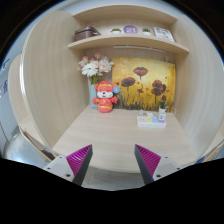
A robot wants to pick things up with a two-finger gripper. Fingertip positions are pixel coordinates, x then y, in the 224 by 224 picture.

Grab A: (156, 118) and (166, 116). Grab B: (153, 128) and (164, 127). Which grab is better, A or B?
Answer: A

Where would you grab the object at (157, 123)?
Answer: [[155, 115], [168, 118]]

